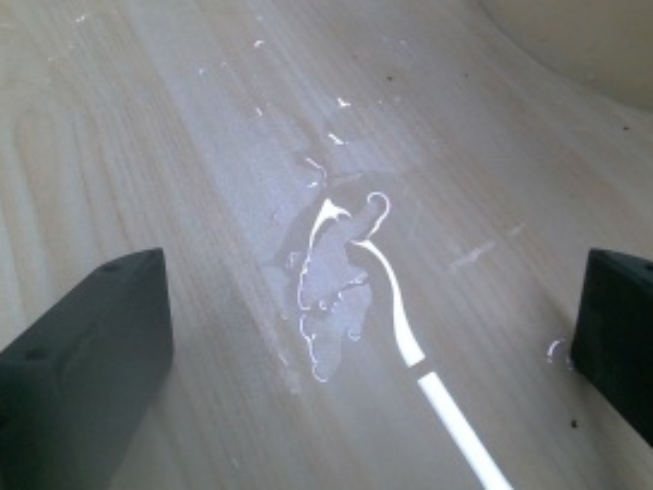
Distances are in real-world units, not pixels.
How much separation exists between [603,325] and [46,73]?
147 mm

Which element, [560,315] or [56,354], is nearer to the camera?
[56,354]

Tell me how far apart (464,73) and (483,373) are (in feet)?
0.27

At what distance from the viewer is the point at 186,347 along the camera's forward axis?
0.10m

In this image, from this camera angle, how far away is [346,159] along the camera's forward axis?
0.414 feet

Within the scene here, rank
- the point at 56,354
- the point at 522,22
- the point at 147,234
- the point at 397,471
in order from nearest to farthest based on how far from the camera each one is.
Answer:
the point at 56,354 → the point at 397,471 → the point at 147,234 → the point at 522,22

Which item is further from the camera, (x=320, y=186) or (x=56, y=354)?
(x=320, y=186)

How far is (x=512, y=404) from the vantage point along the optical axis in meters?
0.10

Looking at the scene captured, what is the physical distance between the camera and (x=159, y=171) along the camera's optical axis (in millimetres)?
125

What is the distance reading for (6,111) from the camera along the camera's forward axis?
13.5cm

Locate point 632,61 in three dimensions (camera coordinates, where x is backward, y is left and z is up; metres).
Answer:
(-0.126, -0.074, 0.045)

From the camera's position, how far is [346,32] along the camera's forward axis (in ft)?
0.49

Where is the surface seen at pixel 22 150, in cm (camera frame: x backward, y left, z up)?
(-12.9, 7.5, 2.4)

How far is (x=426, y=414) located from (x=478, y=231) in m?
0.04

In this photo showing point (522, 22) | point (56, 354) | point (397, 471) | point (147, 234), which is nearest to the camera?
point (56, 354)

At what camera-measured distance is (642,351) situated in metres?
0.08

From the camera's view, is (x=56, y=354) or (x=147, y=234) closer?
(x=56, y=354)

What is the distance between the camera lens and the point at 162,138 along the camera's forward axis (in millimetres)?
130

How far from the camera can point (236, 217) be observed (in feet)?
0.39

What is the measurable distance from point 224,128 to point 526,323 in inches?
3.32

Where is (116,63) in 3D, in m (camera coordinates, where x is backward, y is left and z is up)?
(-0.143, 0.058, 0.050)

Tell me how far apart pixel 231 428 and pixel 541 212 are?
0.267 feet

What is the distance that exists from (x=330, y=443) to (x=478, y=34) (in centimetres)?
11.7
